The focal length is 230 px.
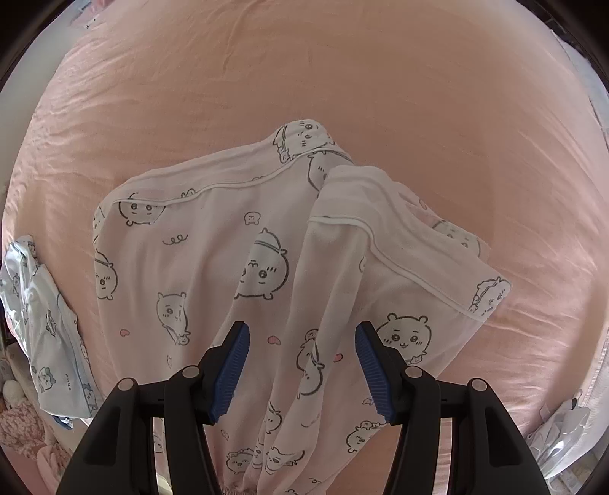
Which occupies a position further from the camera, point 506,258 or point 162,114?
point 162,114

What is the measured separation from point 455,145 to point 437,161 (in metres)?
0.026

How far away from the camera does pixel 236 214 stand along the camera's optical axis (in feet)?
0.463

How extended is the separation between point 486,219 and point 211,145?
25.7 cm

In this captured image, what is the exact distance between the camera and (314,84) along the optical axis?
0.169m

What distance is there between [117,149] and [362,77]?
34.0 centimetres

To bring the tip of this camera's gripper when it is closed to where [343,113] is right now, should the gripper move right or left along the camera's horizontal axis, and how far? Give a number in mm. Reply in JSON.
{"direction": "right", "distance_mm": 32}

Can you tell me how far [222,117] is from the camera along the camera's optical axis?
19.3 cm

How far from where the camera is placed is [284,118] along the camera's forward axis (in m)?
0.179

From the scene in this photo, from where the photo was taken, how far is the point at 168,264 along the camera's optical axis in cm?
14.7

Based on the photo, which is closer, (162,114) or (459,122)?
(459,122)

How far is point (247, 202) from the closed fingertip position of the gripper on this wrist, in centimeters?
8.5

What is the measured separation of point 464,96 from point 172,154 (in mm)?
302

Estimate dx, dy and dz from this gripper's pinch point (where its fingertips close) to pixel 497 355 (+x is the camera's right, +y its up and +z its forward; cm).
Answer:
(17.6, -4.6, 2.3)

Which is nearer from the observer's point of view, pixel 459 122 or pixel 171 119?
pixel 459 122

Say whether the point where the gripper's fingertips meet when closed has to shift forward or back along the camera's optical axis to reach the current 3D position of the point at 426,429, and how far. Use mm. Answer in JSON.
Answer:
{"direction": "back", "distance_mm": 79}

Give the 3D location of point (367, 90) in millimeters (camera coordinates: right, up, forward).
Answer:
(55, 153, 159)

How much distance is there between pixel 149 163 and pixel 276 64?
183mm

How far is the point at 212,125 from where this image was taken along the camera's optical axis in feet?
0.644

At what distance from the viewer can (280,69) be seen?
174 mm

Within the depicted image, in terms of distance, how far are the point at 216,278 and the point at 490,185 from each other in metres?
0.223

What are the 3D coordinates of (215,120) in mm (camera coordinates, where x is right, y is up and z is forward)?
(-91, 148, 195)

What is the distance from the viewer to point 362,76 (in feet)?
0.517

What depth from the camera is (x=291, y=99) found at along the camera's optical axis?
17.6cm

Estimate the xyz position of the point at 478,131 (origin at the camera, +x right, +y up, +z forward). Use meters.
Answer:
(0.151, 0.117, 0.139)
